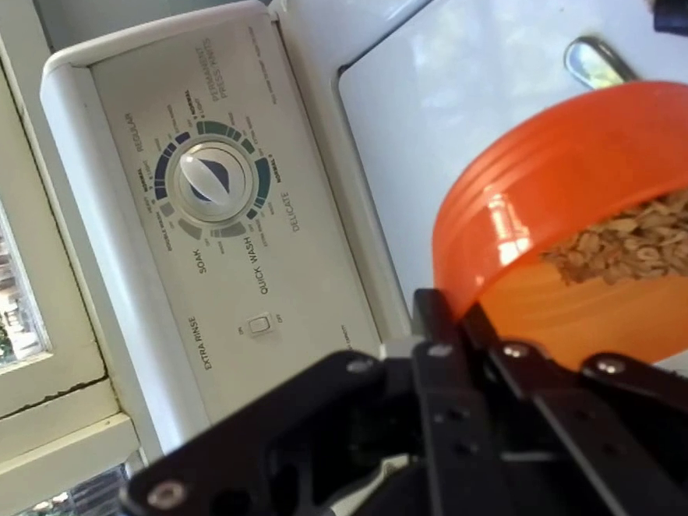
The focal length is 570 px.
What's the camera-distance offset of the surface at (662, 344) beyond the surface at (598, 196)?
A: 64 millimetres
B: 127 millimetres
A: 64 millimetres

What's the camera-distance offset of the surface at (292, 175) beyond the surface at (453, 102)?
A: 100 millimetres
B: 193 millimetres
A: 100 millimetres

What's the distance from my viewpoint to the surface at (267, 132)?
A: 210 millimetres
B: 452 millimetres
C: 45 millimetres
D: 98 millimetres
B: 452 millimetres

How far from the camera would you say the surface at (185, 22) is?
A: 77 millimetres
B: 444 millimetres
C: 139 millimetres
D: 248 millimetres
B: 444 millimetres

